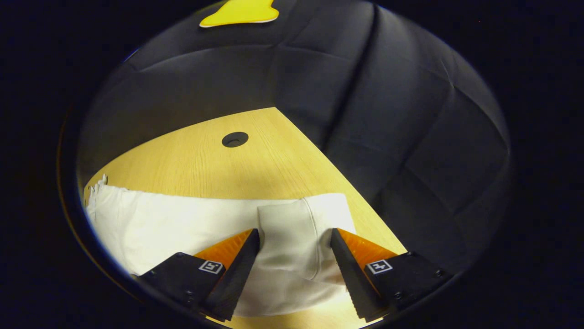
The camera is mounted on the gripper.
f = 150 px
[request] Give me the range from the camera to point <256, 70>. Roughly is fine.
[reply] Maybe 26 cm.
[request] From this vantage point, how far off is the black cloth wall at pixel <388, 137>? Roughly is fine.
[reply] It's 32 cm away.
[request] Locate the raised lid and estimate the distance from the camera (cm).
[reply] I can't find the raised lid in this picture.
